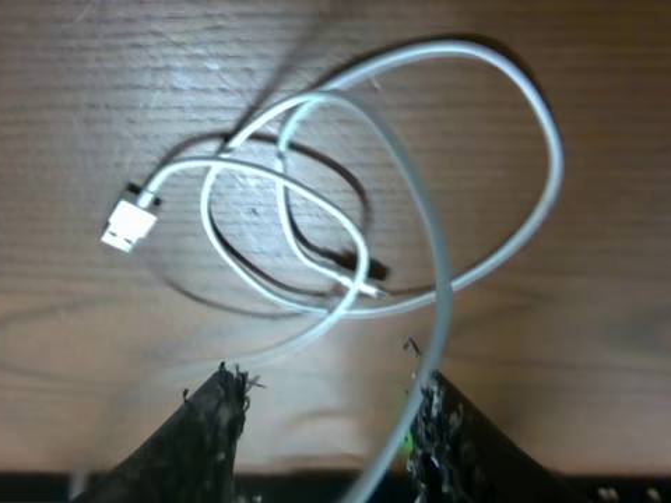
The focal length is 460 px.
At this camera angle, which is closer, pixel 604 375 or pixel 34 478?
pixel 604 375

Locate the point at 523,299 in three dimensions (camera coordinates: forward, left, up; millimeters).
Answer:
(206, -84, -22)

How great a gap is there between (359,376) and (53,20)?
20.3 cm

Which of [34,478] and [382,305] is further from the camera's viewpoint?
[34,478]

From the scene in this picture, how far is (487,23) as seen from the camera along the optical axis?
0.411 feet

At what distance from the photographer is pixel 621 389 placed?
10.31 inches

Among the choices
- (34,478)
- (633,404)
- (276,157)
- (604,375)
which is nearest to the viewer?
(276,157)

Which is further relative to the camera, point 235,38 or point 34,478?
point 34,478

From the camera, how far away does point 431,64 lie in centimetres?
13.2

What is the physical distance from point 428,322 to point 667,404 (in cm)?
17.5

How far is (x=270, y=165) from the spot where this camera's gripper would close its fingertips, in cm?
8.8

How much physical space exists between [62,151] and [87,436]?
8.74 inches

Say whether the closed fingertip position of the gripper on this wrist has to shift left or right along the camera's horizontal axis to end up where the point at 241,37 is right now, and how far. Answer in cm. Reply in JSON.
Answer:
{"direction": "left", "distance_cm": 2.2}

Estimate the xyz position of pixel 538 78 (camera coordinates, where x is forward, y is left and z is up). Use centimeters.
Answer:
(13.7, -6.0, 5.1)

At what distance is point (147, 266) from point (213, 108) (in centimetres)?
7.9

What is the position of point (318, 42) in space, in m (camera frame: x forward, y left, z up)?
(0.127, 0.005, 0.059)

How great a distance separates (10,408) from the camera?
0.261 m

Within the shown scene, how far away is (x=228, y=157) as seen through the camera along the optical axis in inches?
5.95

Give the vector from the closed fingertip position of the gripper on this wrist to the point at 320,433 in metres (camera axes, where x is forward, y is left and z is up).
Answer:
(0.196, 0.005, -0.082)

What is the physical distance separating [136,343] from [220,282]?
0.212 ft

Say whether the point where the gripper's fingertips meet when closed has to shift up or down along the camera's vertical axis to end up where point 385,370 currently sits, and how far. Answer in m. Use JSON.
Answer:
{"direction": "down", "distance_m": 0.029}

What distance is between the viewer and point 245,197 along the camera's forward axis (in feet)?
0.532

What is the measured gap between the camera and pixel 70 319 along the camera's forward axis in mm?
206

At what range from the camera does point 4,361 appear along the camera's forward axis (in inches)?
8.94

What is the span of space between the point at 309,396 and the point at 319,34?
196mm

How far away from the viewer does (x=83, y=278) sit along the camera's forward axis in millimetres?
188

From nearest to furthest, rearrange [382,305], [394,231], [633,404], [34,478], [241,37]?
[241,37] < [394,231] < [382,305] < [633,404] < [34,478]
